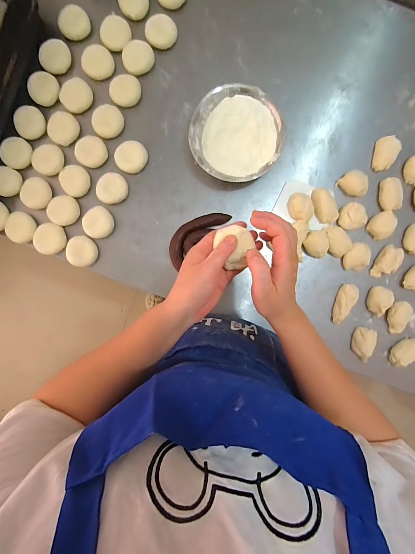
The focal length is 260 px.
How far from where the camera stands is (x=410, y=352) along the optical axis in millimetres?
565

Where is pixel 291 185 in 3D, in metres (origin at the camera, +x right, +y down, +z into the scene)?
(0.186, -0.202, 0.582)

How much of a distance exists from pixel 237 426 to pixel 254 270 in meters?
0.170

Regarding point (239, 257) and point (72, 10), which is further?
point (72, 10)

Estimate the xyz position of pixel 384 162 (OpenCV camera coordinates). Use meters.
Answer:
(0.384, -0.250, 0.573)

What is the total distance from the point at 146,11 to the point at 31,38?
248mm

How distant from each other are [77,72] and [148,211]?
0.336 m

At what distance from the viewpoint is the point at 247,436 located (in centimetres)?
19.1

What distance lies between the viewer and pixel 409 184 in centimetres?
58.7

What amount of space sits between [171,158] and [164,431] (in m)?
0.555

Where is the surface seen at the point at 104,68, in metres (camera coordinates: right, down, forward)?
(-0.224, -0.454, 0.575)

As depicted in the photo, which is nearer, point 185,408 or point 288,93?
point 185,408

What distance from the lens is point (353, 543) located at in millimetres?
156

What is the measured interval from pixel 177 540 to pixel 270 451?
0.076 meters

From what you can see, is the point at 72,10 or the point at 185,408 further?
the point at 72,10

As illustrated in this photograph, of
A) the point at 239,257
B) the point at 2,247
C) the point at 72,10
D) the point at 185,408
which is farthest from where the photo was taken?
the point at 2,247

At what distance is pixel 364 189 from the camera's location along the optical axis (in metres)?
0.567

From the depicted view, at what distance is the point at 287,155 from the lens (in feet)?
1.932

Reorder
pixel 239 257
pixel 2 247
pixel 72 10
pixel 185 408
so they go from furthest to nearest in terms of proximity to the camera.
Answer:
pixel 2 247
pixel 72 10
pixel 239 257
pixel 185 408

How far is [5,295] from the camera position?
1454 millimetres

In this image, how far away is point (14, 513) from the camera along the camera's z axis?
0.546ft

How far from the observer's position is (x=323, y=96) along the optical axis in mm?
591

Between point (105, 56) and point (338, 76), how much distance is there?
1.689 feet
